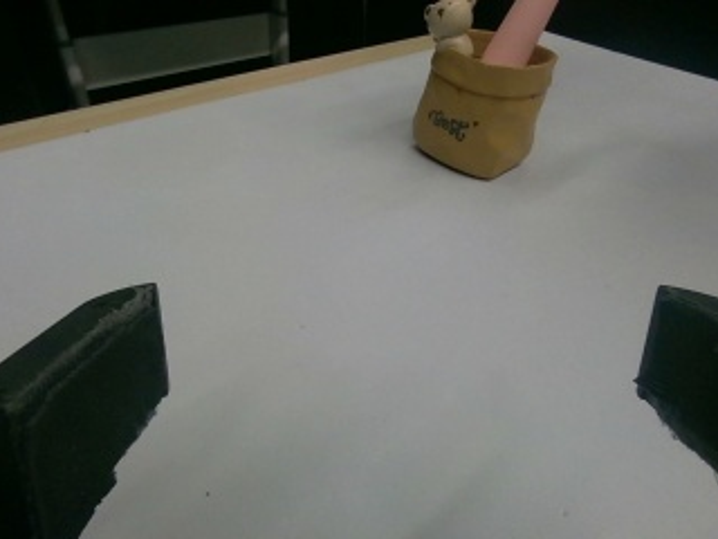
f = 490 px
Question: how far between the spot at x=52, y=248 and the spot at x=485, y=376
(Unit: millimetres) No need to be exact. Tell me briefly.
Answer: Looks like 225 millimetres.

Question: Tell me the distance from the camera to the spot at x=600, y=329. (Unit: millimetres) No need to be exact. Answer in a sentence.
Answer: It's 236 millimetres away.

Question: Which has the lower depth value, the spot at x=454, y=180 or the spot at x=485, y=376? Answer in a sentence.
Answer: The spot at x=485, y=376 is closer to the camera.

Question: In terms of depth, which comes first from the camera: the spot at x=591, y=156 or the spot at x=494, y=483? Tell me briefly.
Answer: Should be the spot at x=494, y=483.

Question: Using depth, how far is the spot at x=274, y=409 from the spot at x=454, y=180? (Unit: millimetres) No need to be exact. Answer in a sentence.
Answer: The distance is about 211 millimetres.

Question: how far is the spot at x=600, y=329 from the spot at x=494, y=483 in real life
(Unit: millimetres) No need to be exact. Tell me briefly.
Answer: Around 106 millimetres, point to point.

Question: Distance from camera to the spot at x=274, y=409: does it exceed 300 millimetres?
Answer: No

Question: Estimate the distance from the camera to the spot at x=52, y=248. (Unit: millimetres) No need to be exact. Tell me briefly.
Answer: Maybe 252 millimetres.

